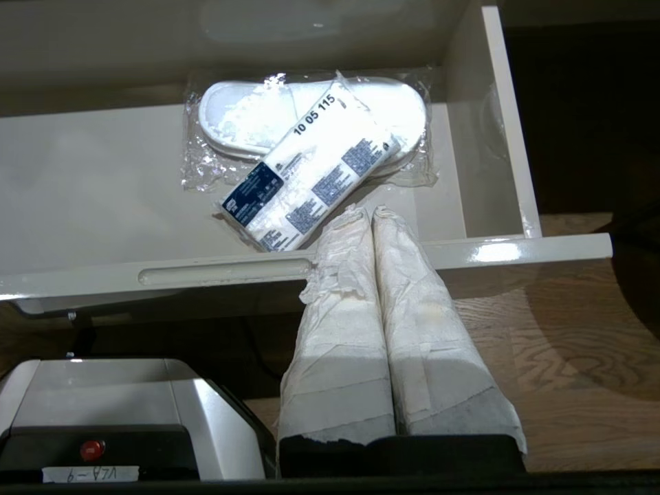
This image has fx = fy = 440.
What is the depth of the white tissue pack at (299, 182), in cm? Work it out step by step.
Actual size ≈ 19.6 cm
Opposite edges: (247, 238), (369, 111)
Size in pixels = √((369 - 247)² + (238 - 111)²) = 176 px
Depth = focal length · actual size / size in pixels = 440 · 19.6 / 176 = 49.0 cm
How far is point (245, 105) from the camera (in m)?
0.538
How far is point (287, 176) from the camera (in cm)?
49.2
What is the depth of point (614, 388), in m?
0.877
